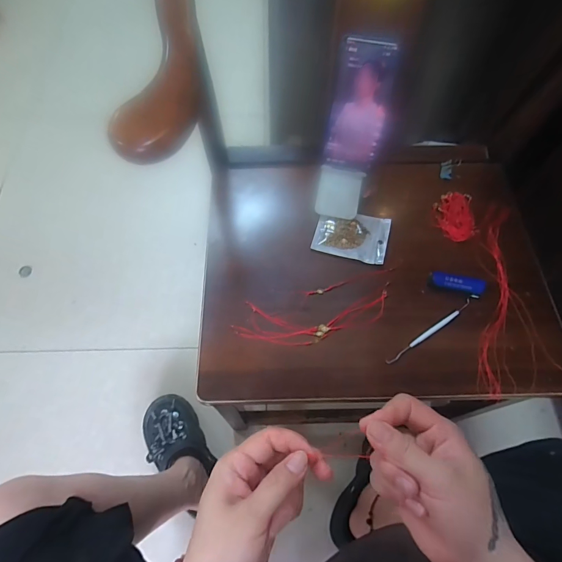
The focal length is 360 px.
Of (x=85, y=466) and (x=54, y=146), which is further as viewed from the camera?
(x=54, y=146)

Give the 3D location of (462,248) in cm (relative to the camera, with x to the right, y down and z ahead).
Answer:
(26.9, -4.8, 53.9)

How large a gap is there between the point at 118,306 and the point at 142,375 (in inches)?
7.76

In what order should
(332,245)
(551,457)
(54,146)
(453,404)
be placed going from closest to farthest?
(551,457)
(332,245)
(453,404)
(54,146)

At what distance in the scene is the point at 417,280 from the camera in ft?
1.682

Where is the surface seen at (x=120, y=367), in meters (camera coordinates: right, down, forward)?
(-0.370, 0.199, 0.836)

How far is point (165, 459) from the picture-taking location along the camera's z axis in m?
0.695

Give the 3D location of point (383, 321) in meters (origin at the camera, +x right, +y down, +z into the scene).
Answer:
(0.137, 0.053, 0.486)

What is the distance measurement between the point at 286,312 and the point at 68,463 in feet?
2.049

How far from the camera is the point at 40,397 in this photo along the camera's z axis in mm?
829

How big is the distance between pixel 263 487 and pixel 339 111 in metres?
0.461

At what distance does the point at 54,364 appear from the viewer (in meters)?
0.859

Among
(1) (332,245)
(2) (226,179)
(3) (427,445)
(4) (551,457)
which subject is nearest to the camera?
(3) (427,445)

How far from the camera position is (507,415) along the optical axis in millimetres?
825

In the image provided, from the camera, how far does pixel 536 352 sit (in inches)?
18.24

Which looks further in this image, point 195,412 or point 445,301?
point 195,412

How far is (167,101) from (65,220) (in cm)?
85.0

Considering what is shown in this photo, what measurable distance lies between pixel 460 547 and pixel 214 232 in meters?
0.456

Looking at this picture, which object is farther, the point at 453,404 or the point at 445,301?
the point at 453,404

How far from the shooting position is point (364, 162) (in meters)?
0.515

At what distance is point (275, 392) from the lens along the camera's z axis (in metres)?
0.447

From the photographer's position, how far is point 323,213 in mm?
557

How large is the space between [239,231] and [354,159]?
0.655 feet
